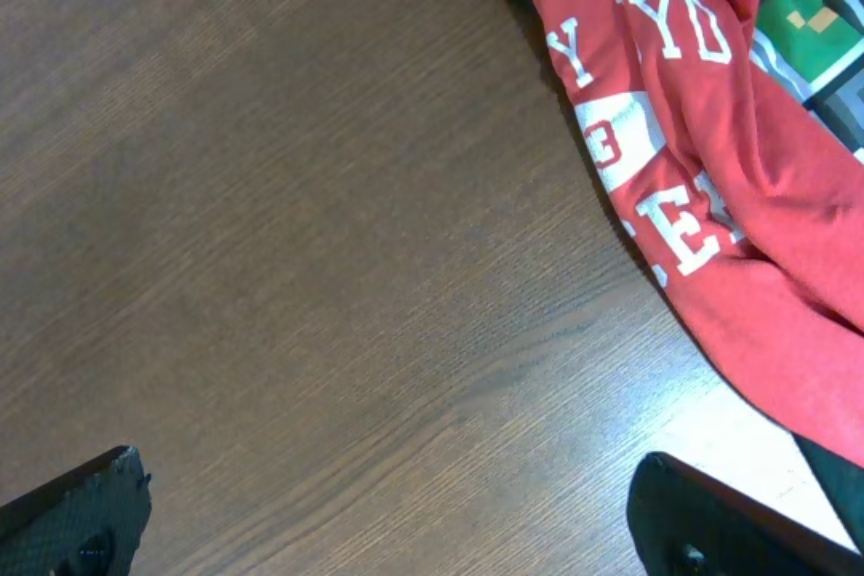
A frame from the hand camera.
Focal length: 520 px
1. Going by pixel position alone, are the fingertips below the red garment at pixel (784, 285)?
Yes.
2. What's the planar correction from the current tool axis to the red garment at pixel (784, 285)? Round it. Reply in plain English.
You'd move 23 cm right and 5 cm down.
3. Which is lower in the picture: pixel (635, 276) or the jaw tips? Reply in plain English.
In the picture, the jaw tips appear lower than pixel (635, 276).
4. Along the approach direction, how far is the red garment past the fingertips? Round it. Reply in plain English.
Estimated 20 cm.
